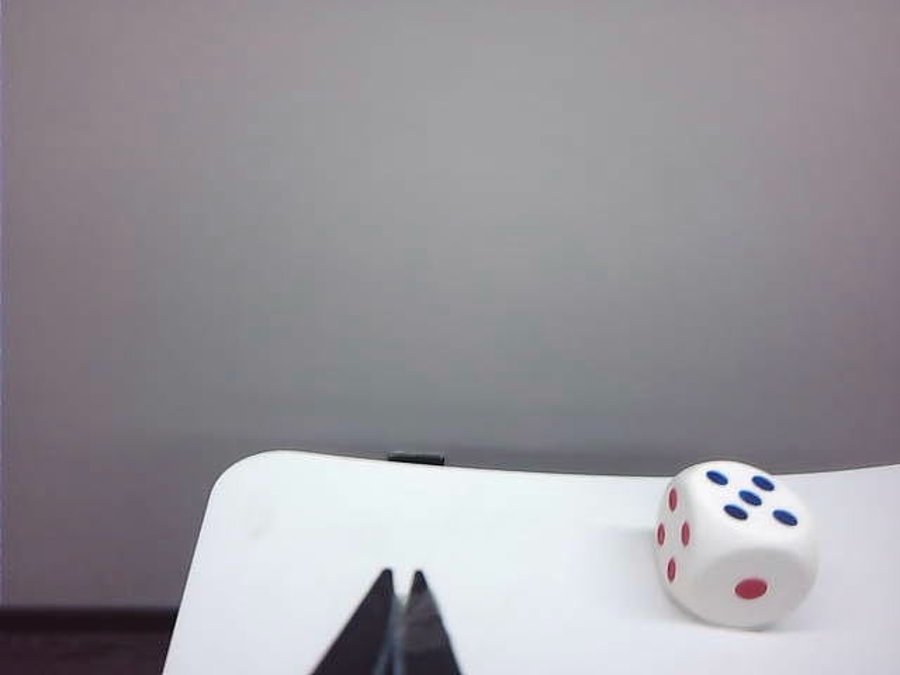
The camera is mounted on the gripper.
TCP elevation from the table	28.1 centimetres
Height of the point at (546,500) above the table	0.0 centimetres
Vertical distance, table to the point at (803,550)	7.7 centimetres
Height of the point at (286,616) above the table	0.0 centimetres
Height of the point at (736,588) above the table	4.1 centimetres
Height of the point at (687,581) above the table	3.3 centimetres
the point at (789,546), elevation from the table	7.9 centimetres
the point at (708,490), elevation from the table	8.2 centimetres
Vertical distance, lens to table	36.1 centimetres
